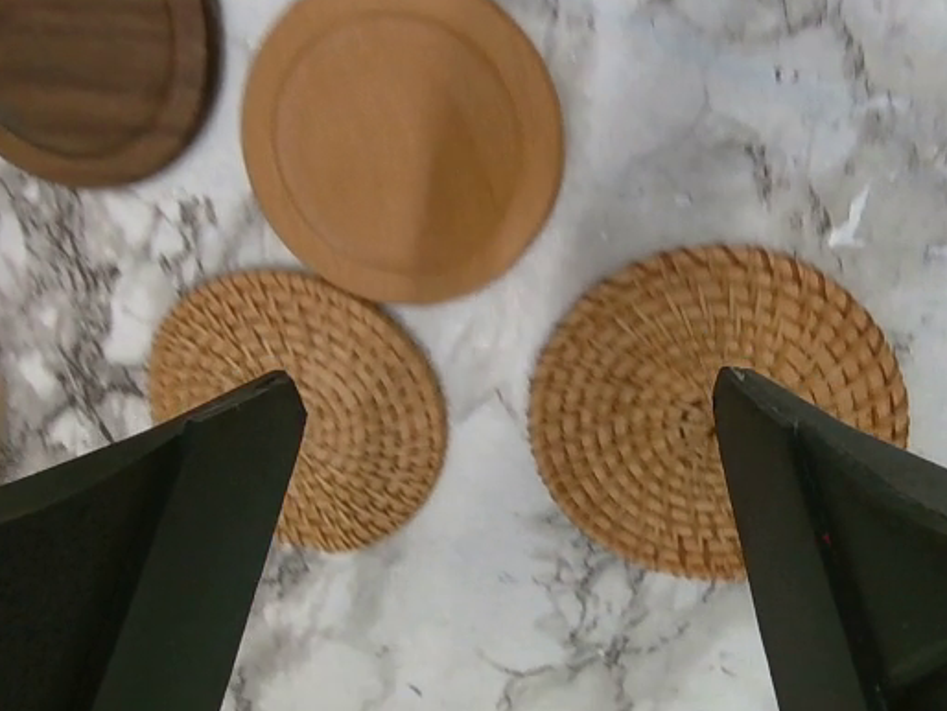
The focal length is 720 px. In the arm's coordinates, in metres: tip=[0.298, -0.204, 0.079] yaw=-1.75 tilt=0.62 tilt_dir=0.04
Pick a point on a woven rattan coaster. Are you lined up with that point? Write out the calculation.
Woven rattan coaster: at (373, 452)
Where the gripper would land if lowered straight down: (548, 301)
Error right in the picture: about -0.056 m
Error up in the picture: about -0.051 m
Picture right, in the arm's axes = (cos(yaw), sin(yaw)) = (cos(-1.75), sin(-1.75)) = (-0.178, -0.984)
Picture up, in the arm's axes = (-sin(yaw), cos(yaw)) = (0.984, -0.178)
Move = error right * picture right + error up * picture up = -0.056 * (-0.178, -0.984) + (-0.051) * (0.984, -0.178) = (-0.040, 0.064) m
New position = tip + move = (0.298, -0.204) + (-0.040, 0.064) = (0.258, -0.140) m
Length of the move = sqrt((-0.040)^2 + 0.064^2) = 0.075 m
Lined up (within 0.02 m)? 0.075 >= 0.02, so no
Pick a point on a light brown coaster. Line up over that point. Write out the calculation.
Light brown coaster: at (406, 124)
Where the gripper would land if lowered straight down: (548, 301)
Error right in the picture: about -0.037 m
Error up in the picture: about 0.050 m
Picture right, in the arm's axes = (cos(yaw), sin(yaw)) = (cos(-1.75), sin(-1.75)) = (-0.178, -0.984)
Picture up, in the arm's axes = (-sin(yaw), cos(yaw)) = (0.984, -0.178)
Move = error right * picture right + error up * picture up = -0.037 * (-0.178, -0.984) + 0.050 * (0.984, -0.178) = (0.056, 0.028) m
New position = tip + move = (0.298, -0.204) + (0.056, 0.028) = (0.354, -0.176) m
Length of the move = sqrt(0.056^2 + 0.028^2) = 0.063 m
Lined up to begin with (within 0.02 m)? 0.063 >= 0.02, so no
